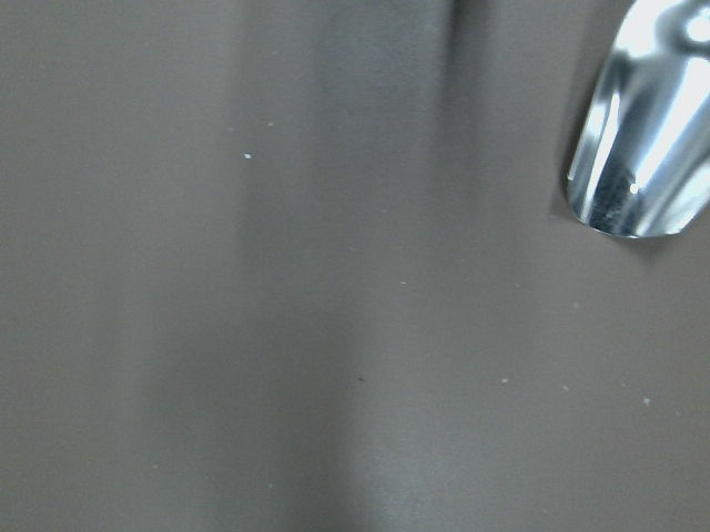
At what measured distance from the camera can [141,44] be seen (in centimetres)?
30.6

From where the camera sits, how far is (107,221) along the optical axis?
305mm

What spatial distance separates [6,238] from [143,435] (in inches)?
5.66

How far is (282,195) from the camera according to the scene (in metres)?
0.303

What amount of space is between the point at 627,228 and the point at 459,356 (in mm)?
119

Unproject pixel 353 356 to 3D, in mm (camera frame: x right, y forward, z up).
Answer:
(-2, 302, -54)

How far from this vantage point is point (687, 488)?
0.298 meters

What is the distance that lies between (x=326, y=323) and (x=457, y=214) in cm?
10.0

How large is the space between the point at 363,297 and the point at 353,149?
0.289 ft

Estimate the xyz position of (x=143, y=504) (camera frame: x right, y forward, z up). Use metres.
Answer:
(-0.126, 0.304, -0.143)

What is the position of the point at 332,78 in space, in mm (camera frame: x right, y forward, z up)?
(-14, 303, 110)

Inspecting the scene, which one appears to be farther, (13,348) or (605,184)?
(13,348)

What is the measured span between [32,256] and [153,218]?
3.01 inches

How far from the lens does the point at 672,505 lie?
0.298 m

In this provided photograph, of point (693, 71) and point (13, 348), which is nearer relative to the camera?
point (693, 71)

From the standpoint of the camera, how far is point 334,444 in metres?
0.302

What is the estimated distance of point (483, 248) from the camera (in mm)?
301

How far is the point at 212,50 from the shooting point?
1.000 ft

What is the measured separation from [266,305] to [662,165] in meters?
0.235

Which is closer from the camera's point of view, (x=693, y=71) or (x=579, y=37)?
(x=693, y=71)

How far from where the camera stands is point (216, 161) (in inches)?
11.98
